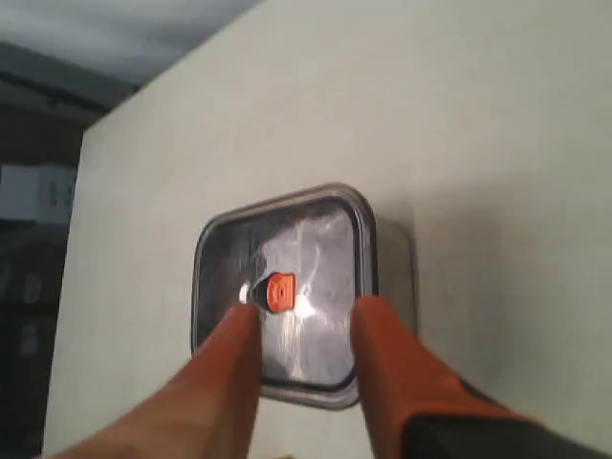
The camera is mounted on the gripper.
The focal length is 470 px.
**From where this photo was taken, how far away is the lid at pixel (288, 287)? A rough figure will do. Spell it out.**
thirty-six centimetres

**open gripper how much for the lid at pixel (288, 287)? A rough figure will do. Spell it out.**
three centimetres

